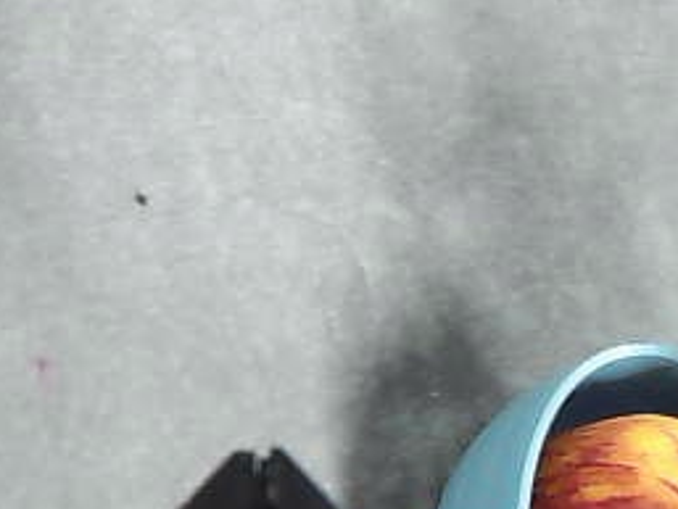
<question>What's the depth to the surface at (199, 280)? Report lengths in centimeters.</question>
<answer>29.0 centimeters</answer>
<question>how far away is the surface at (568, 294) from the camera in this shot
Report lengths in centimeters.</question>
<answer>37.4 centimeters</answer>
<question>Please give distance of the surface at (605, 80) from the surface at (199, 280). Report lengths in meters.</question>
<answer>0.187 meters</answer>
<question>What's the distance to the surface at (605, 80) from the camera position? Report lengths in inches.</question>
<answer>16.3 inches</answer>
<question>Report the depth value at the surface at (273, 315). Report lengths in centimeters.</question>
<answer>30.2 centimeters</answer>
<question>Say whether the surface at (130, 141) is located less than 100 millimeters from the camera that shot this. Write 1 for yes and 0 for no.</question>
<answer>0</answer>
